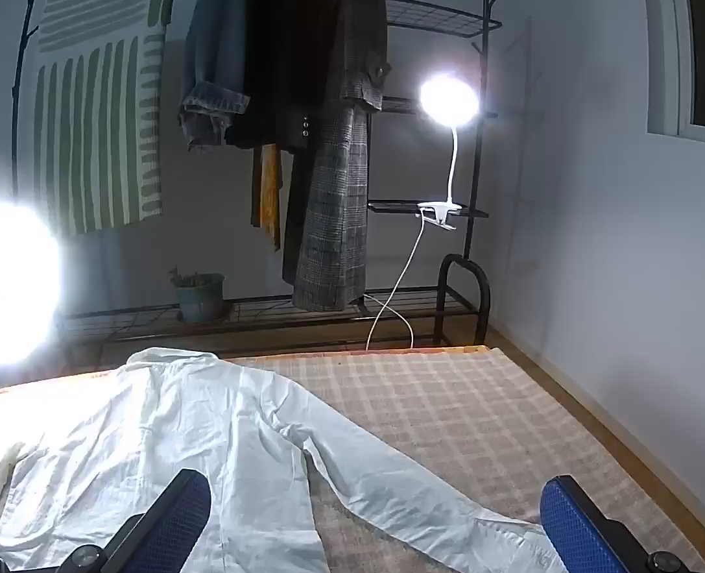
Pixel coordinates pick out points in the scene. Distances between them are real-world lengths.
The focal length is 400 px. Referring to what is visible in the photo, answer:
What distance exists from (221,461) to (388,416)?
0.727 ft

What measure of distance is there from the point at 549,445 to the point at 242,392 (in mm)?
430

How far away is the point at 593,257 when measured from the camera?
115.1cm

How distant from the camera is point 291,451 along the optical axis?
0.421 meters

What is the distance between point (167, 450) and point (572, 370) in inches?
51.44

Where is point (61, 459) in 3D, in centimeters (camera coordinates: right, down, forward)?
(-40.2, 21.3, 39.7)

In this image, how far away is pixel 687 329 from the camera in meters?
0.764

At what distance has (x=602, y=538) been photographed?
65 millimetres

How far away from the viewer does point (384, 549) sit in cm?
30.4

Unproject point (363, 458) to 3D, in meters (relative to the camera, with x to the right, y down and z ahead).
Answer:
(0.011, 0.189, 0.411)

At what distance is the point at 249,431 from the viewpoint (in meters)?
0.451

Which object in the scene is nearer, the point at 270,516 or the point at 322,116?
the point at 270,516

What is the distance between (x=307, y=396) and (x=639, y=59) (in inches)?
51.77

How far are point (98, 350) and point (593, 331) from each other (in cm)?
158.7

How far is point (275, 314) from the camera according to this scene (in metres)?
1.206

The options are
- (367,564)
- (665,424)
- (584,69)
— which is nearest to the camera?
(367,564)

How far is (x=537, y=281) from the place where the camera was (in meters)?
1.463

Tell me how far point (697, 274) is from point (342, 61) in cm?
100.5

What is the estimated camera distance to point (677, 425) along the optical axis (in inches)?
29.89

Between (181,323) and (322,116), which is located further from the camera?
(181,323)

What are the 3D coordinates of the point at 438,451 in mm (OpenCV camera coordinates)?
(102, 192, 432)

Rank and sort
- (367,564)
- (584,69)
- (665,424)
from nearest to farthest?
(367,564) < (665,424) < (584,69)

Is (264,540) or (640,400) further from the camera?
(640,400)
